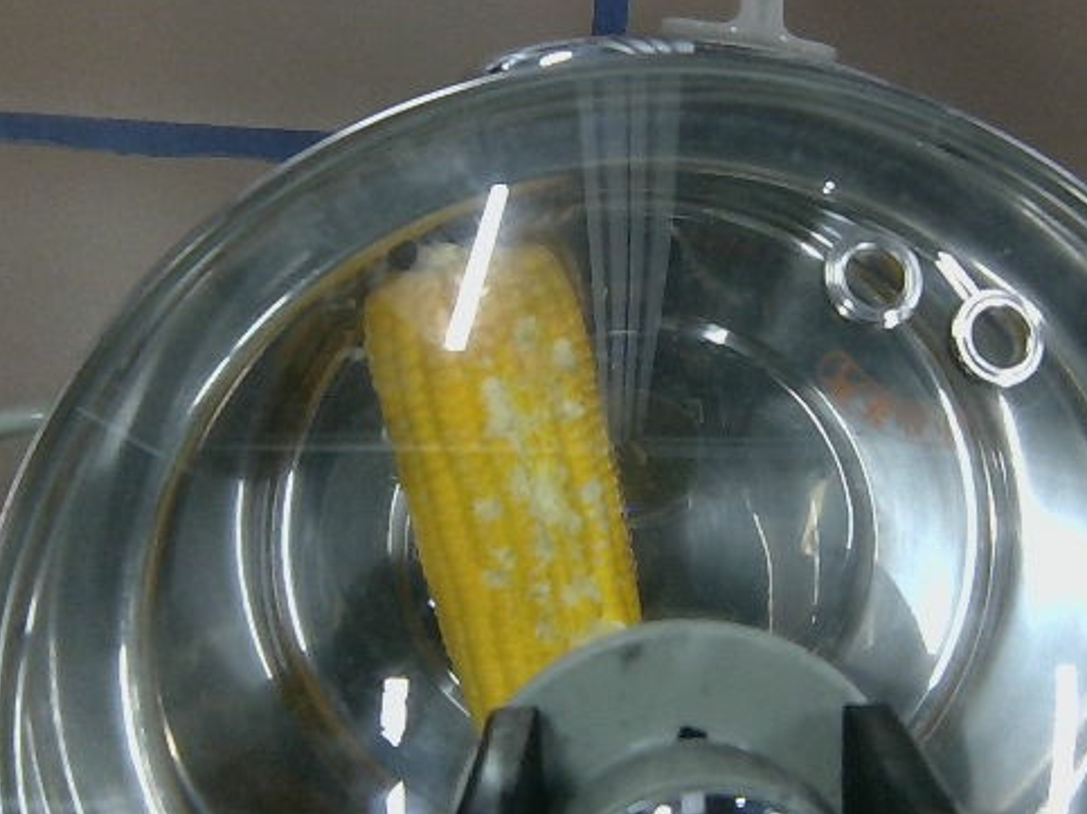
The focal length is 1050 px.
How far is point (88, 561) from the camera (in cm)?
18.9
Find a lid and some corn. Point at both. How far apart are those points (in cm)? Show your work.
Lid: at (935, 432), depth ≈ 25.0 cm
Corn: at (496, 421), depth ≈ 23.3 cm
Offset in the image plane ≈ 10.3 cm
Depth offset = 25.0 - 23.3 = 1.7 cm
Distance = √(offset in the image plane² + depth offset²) = √(10.3² + 1.7²) = 10.4 cm
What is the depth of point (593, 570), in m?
0.245
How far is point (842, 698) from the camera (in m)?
0.150
